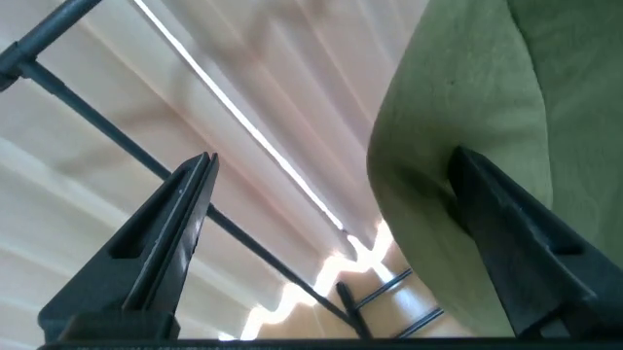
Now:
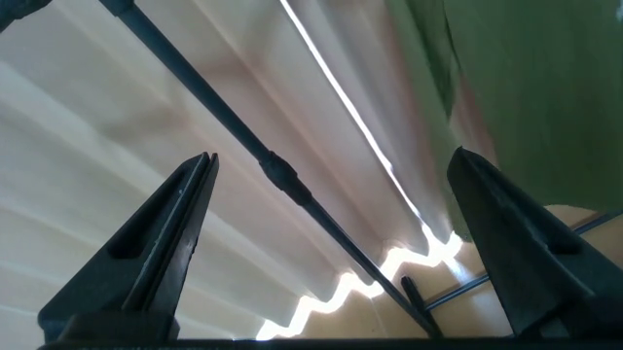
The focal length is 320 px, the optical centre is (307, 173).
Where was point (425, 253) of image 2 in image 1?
[355, 259]
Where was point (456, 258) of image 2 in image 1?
[382, 262]
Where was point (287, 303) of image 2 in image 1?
[239, 316]
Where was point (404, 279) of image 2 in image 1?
[338, 285]
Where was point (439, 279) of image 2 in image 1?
[368, 283]
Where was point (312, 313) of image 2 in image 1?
[263, 324]
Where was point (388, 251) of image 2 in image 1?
[324, 260]
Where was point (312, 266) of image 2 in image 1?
[256, 279]
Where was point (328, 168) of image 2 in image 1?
[256, 190]
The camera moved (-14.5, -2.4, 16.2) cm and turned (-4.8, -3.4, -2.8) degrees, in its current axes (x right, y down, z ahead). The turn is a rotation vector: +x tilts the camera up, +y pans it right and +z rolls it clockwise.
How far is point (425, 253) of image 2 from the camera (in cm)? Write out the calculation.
In image 1: (355, 259)
Lens distortion: small
Without the rotation = (355, 259) rotated by (4.8, 3.4, 2.8) degrees = (370, 234)
Parallax in x = 370 - 425 = -55 px
Pixels from centre = 370 - 307 = 63 px
Depth = (focal length * move right - pixels from centre * move ahead) / parallax = (320 * (-14.5) - 63 * 16.2) / (-55) = (-4640 - 1020.6) / (-55) = -5660.6 / (-55) = 102.9 cm
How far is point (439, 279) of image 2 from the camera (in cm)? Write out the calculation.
In image 1: (368, 283)
Lens distortion: small
Without the rotation = (368, 283) rotated by (4.8, 3.4, 2.8) degrees = (381, 258)
Parallax in x = 381 - 439 = -58 px
Pixels from centre = 381 - 307 = 74 px
Depth = (focal length * move right - pixels from centre * move ahead) / parallax = (320 * (-14.5) - 74 * 16.2) / (-58) = (-4640 - 1198.8) / (-58) = -5838.8 / (-58) = 100.7 cm
